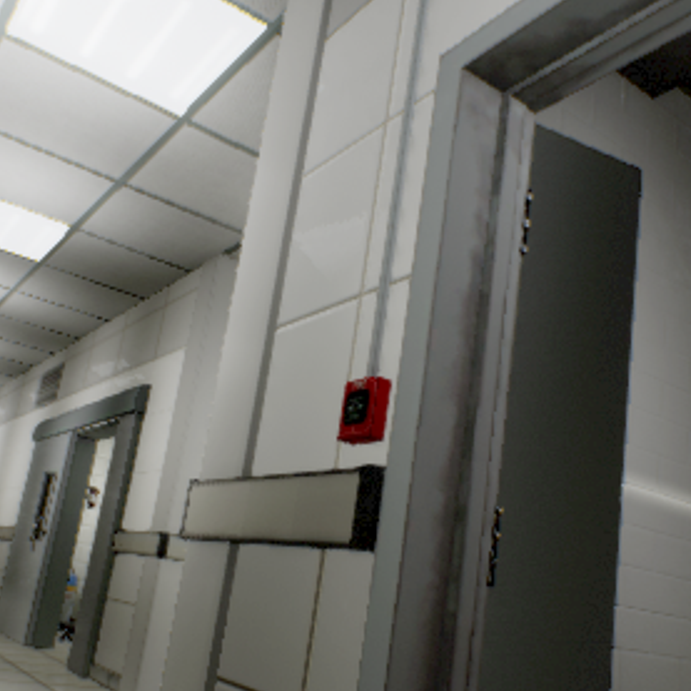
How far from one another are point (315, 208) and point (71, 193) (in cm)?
367

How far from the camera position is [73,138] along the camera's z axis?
15.9 feet

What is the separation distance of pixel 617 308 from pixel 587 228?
216 mm

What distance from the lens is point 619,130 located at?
3.73 metres

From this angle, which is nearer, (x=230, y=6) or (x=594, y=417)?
(x=594, y=417)

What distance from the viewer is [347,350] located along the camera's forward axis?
6.63 feet

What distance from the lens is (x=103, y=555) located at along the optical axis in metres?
6.25

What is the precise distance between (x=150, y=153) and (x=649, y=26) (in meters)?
3.71

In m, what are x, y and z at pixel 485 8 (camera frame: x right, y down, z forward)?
(0.33, -0.79, 1.97)

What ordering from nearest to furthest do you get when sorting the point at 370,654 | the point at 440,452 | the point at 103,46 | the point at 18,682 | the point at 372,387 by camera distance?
the point at 370,654 < the point at 440,452 < the point at 372,387 < the point at 103,46 < the point at 18,682

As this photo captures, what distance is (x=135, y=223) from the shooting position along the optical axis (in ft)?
19.2

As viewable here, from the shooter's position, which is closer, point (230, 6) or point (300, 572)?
point (300, 572)

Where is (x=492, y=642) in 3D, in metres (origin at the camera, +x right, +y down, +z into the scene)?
(0.32, 0.65, 1.69)

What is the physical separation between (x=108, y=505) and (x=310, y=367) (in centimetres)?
489

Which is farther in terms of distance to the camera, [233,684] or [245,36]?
[245,36]

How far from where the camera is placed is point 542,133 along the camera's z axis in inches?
82.0

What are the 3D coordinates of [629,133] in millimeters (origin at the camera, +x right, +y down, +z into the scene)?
(1286, -945, 3769)

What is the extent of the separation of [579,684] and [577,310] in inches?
34.7

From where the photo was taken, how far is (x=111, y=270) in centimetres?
682

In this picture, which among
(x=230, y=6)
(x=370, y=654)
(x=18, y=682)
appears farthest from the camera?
(x=18, y=682)

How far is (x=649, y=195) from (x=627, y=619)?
1898 mm

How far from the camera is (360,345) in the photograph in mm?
1980

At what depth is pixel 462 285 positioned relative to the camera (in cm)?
181
